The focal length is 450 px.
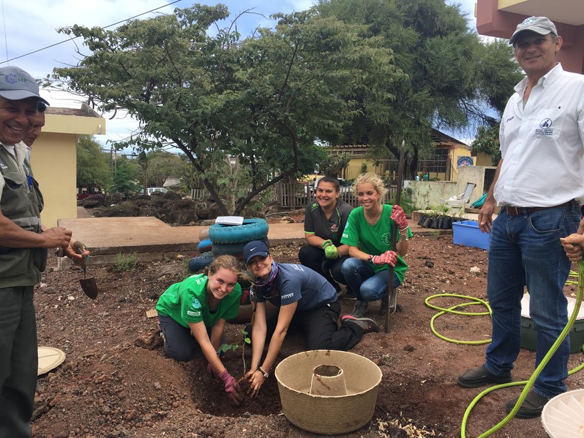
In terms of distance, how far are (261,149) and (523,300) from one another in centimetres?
334

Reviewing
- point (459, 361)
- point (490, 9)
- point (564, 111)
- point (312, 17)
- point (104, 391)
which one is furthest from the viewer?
point (490, 9)

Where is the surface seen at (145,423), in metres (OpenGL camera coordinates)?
(-0.77, -1.07, -2.37)

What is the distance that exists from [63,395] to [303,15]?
4.27 m

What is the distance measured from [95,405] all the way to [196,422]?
0.59m

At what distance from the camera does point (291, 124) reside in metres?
5.46

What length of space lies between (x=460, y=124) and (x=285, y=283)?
16.2 m

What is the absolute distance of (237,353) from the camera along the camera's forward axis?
11.0 feet

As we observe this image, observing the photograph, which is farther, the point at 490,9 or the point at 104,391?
the point at 490,9

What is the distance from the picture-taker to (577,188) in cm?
214

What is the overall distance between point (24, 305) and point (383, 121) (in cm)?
1421

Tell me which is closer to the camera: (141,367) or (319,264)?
(141,367)

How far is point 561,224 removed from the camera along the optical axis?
83.5 inches

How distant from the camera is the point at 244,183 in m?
6.12

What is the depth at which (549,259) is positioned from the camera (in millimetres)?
2148

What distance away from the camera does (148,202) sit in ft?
47.5

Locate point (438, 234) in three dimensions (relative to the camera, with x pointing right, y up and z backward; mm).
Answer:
(2531, -268, -7801)

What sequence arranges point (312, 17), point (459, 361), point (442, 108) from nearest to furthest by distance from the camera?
point (459, 361)
point (312, 17)
point (442, 108)

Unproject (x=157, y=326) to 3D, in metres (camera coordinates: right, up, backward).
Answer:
(-1.09, -0.87, -3.67)

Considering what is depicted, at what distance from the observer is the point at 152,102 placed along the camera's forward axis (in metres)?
5.01

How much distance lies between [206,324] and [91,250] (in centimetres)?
291

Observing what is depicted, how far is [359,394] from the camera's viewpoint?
2148 millimetres

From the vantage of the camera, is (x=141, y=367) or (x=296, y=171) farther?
(x=296, y=171)
